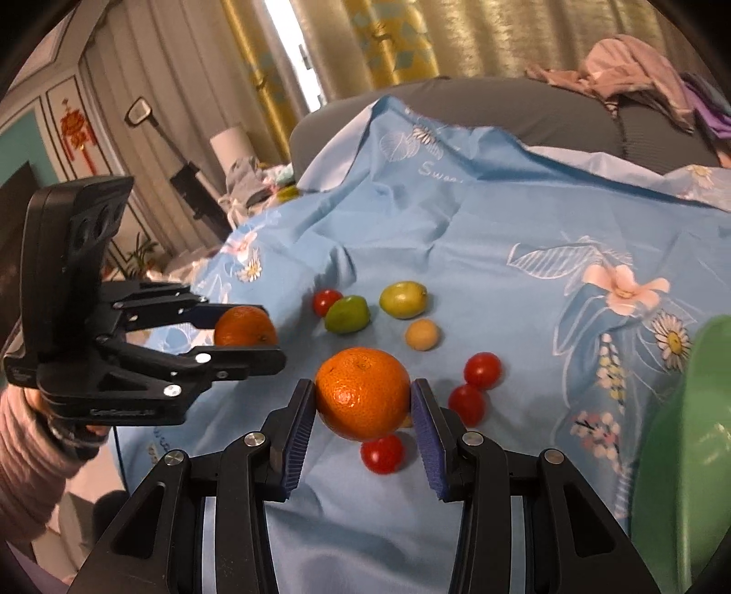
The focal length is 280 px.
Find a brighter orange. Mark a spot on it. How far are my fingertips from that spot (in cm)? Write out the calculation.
Where the fingertips would meet: pixel (366, 391), depth ≈ 12.9 cm
Brighter orange: pixel (362, 392), depth ≈ 10.8 cm
Ahead = object depth - fingertip depth = 10.8 - 12.9 = -2.1 cm
Right of the fingertips ≈ -0.2 cm
Down from the fingertips ≈ -0.5 cm
Straight-line distance = sqrt(ahead^2 + right^2 + down^2) = sqrt((-2.1)^2 + (-0.2)^2 + (-0.5)^2) = 2.2 cm
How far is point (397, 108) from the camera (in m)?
0.44
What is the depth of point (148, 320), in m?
0.14
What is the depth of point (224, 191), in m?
1.32
